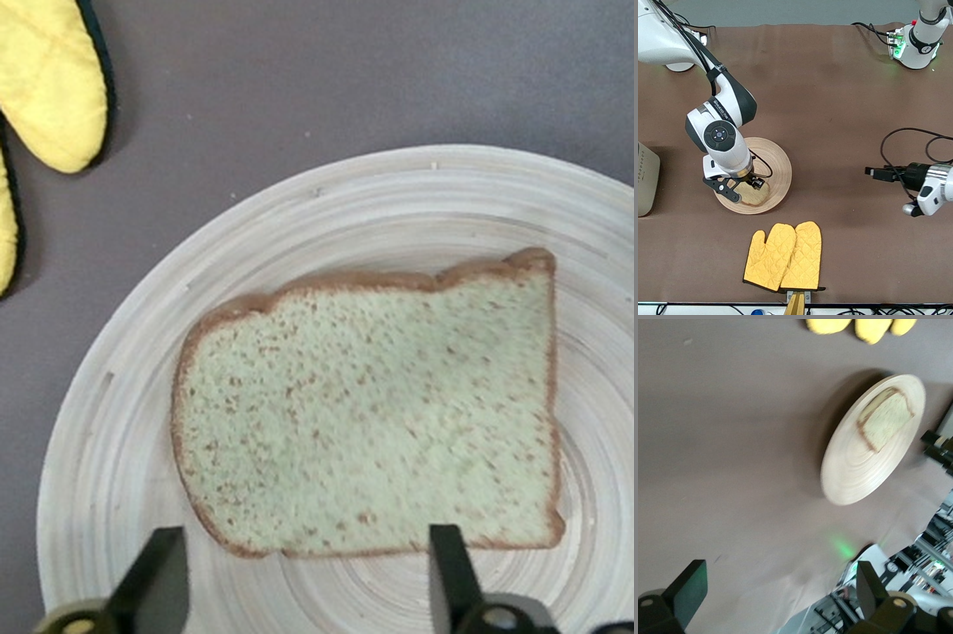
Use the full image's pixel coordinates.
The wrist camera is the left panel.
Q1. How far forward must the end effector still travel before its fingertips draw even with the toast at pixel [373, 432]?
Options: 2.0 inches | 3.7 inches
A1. 3.7 inches

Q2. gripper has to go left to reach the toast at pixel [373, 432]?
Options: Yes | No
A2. No

